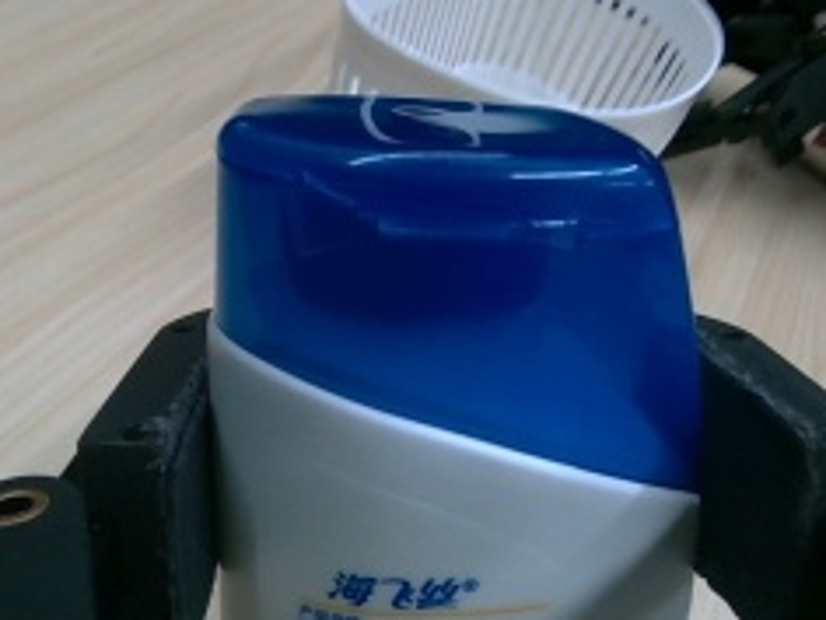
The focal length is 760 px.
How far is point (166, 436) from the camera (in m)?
0.071
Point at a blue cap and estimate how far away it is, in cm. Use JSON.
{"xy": [449, 260], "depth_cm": 6.9}
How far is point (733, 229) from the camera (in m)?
0.381
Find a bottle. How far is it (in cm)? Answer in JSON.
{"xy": [456, 373], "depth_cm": 7.2}
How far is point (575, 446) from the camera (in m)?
0.075
